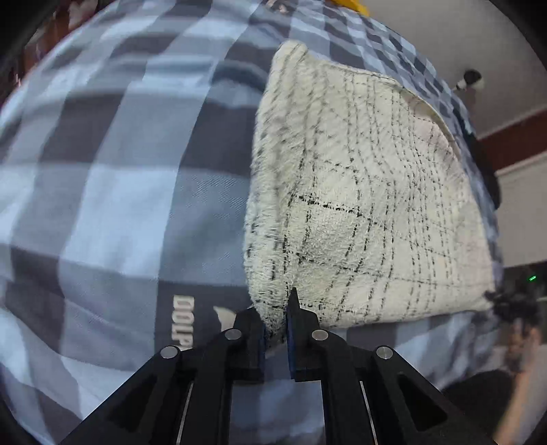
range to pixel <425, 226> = 0.191 m
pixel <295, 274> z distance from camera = 0.124 m
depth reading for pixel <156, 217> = 0.109 m
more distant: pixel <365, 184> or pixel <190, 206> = pixel <365, 184>
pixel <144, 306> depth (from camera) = 0.097 m
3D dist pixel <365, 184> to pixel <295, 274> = 0.101 m
